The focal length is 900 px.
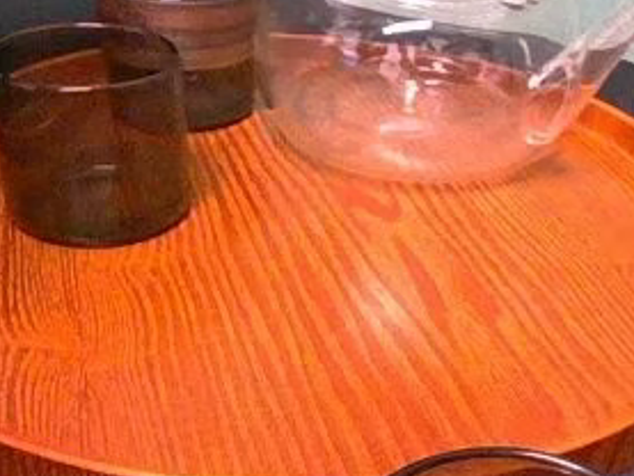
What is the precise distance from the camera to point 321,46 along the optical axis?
37.6 cm

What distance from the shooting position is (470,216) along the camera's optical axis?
1.196 ft

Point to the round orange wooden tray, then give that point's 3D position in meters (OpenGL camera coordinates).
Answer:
(291, 305), at (-0.008, -0.023, -0.309)

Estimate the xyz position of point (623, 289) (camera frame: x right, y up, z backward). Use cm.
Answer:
(11.2, -1.8, -31.9)

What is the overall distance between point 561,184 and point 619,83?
0.162 m

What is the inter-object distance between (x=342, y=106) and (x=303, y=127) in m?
0.023

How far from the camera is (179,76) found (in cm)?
33.5

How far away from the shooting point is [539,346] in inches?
11.39

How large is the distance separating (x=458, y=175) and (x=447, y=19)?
6.1 centimetres

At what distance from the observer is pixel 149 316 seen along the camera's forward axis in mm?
302

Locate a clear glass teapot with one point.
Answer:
(419, 33)

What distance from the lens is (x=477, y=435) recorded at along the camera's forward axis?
0.252m

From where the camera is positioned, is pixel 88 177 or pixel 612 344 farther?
pixel 88 177

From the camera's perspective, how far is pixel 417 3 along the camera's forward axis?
14.15 inches

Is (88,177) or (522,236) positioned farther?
(522,236)

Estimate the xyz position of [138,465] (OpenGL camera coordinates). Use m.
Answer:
(-0.047, -0.060, -0.242)

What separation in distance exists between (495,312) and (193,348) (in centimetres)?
10.1

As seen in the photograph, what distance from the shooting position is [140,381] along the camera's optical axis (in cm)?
27.3

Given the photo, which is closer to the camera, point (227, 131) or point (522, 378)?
point (522, 378)
